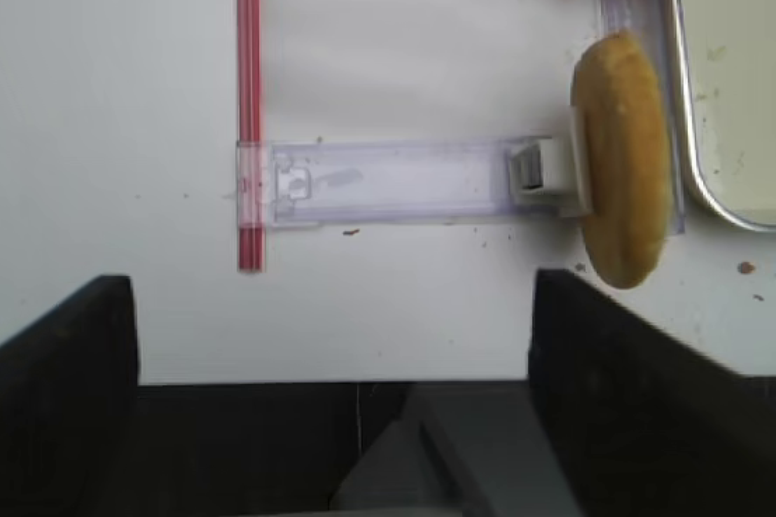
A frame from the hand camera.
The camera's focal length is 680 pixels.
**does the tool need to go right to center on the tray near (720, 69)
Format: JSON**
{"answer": true}

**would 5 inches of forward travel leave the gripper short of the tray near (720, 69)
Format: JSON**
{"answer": true}

